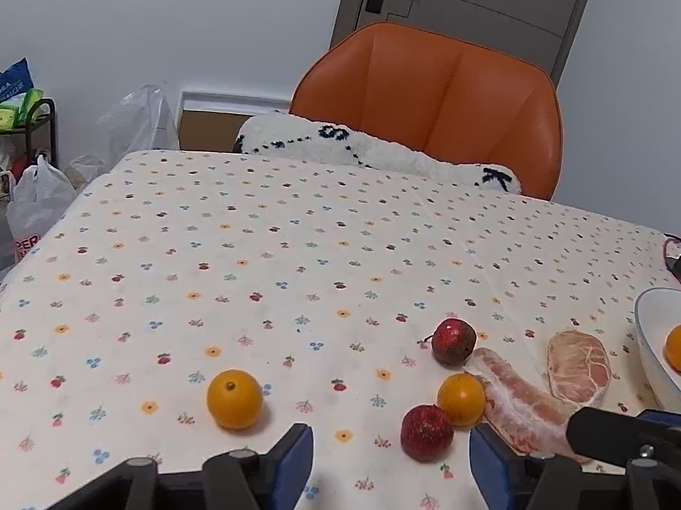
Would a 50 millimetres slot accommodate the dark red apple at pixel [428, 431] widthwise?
yes
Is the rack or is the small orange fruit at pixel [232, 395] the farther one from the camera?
rack
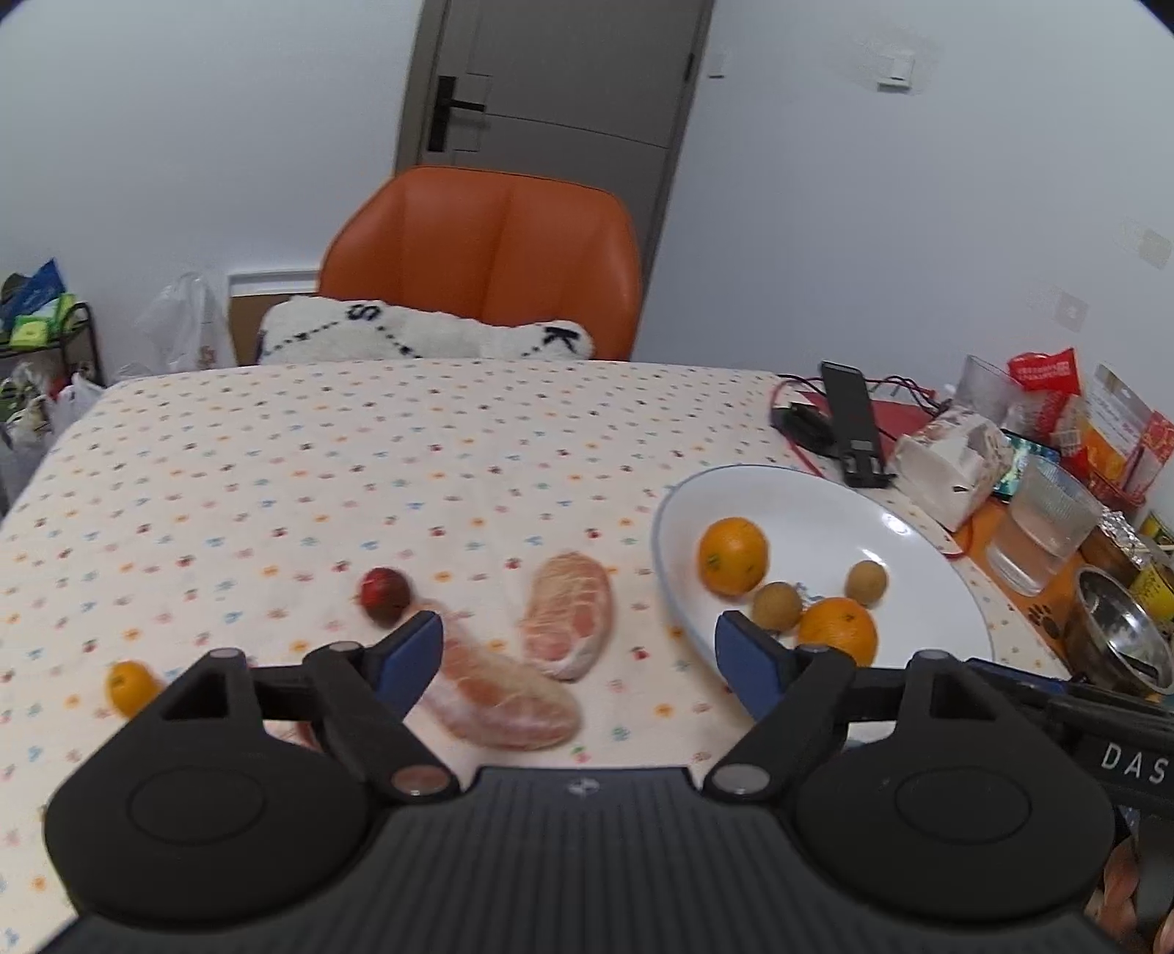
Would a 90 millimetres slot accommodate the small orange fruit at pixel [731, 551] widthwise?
yes
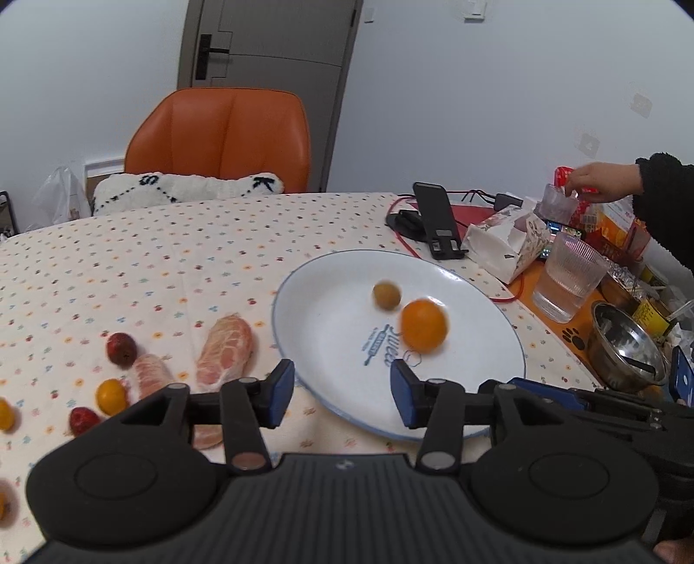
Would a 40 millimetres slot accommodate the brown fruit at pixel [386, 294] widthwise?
yes
